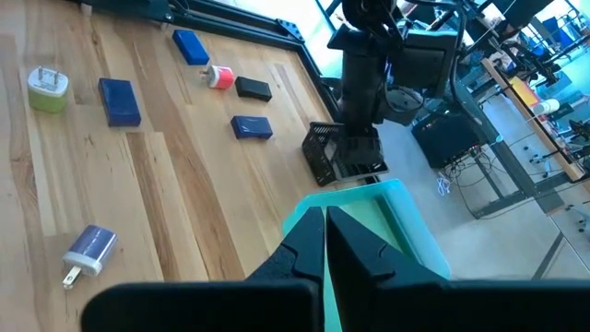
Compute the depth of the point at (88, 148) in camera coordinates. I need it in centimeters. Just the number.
32.6
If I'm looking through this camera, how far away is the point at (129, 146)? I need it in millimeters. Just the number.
354
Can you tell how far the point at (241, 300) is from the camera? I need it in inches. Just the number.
1.4
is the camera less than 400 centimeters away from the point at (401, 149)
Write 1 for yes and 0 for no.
1
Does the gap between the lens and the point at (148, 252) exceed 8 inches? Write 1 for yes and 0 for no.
1
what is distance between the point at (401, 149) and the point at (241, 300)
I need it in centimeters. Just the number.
268.8
